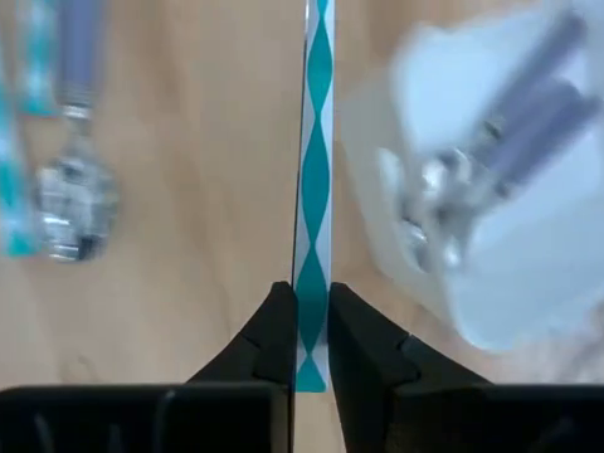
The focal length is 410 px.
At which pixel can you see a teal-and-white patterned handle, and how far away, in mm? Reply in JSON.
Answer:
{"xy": [315, 189], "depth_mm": 106}

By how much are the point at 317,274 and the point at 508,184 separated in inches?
8.39

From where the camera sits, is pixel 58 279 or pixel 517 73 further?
pixel 517 73

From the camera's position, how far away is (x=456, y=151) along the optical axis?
0.823 ft

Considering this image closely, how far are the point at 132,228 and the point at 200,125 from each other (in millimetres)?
64

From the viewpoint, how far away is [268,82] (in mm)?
216

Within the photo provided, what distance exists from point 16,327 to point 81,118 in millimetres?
108

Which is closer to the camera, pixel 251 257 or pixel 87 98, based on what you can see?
pixel 87 98

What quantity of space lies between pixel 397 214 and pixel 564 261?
0.110 meters

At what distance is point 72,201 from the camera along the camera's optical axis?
194 millimetres

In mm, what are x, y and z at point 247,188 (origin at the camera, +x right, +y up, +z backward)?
(-30, 21, -220)

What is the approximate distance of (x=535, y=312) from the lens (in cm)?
18.8

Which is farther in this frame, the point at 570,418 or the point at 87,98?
the point at 87,98

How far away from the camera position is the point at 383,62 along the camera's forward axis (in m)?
0.235

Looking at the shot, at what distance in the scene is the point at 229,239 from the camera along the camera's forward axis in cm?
22.1

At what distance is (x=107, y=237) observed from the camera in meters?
0.201

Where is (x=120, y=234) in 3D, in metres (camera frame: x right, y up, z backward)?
(-0.093, -0.004, -0.203)

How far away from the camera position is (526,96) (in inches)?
10.22
